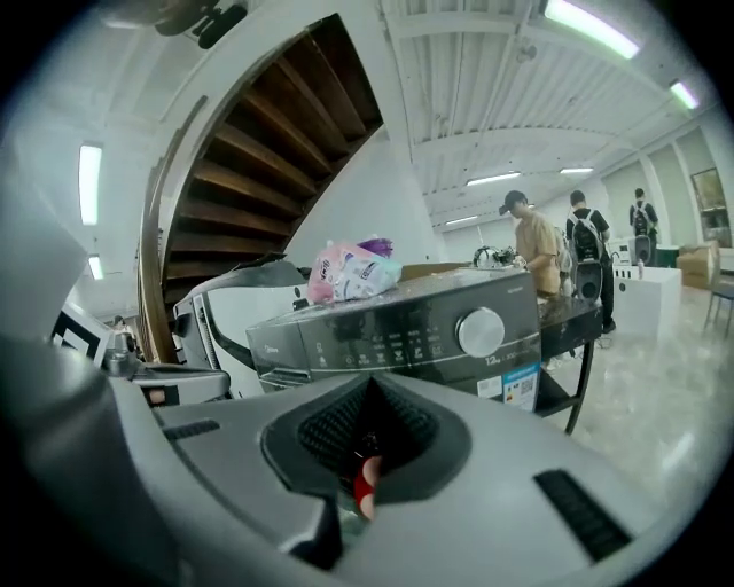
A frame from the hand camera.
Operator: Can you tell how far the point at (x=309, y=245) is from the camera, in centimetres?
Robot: 185.5 centimetres
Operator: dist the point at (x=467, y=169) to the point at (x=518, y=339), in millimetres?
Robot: 3849 millimetres
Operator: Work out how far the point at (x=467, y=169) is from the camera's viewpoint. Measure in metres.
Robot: 2.687 metres
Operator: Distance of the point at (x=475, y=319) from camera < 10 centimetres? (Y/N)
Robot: N
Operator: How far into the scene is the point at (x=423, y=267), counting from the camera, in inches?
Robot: 45.0 inches
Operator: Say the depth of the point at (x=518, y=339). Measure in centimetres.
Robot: 20.2 centimetres
